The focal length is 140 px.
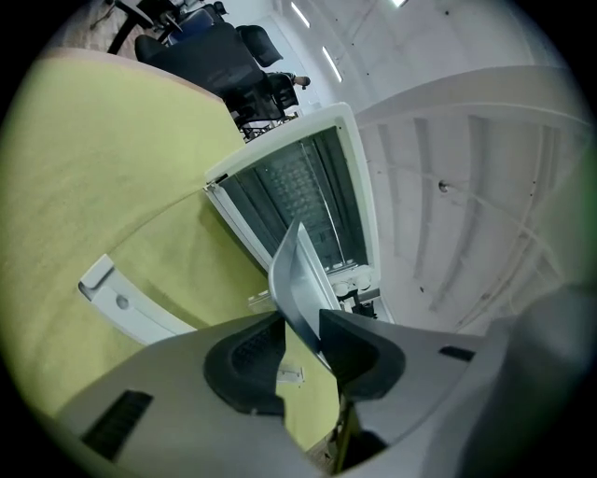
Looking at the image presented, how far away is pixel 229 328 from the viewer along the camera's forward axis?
63 millimetres

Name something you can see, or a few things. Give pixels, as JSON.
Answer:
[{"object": "fine grid", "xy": [298, 187]}]

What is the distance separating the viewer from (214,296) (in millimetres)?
177

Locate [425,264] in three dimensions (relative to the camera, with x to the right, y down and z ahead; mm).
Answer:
(3926, 736, 3517)

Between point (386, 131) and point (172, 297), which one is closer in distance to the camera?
point (172, 297)

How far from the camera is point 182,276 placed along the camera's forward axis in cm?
14.1

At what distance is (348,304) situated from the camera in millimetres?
732

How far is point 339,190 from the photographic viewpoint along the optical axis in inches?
10.99

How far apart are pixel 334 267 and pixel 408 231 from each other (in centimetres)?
499.7

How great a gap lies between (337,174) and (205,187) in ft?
0.765

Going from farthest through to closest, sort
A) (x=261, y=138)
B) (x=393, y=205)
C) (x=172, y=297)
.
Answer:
(x=393, y=205)
(x=261, y=138)
(x=172, y=297)

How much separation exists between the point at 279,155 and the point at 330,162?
95mm

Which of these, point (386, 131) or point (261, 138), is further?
point (386, 131)

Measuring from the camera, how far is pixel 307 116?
0.506 feet

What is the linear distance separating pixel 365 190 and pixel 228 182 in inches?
9.52

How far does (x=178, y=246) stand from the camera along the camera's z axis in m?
0.148

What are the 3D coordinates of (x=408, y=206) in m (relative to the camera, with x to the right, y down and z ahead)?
(3.189, -1.013, 3.511)

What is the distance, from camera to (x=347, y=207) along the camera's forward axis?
30.2 centimetres
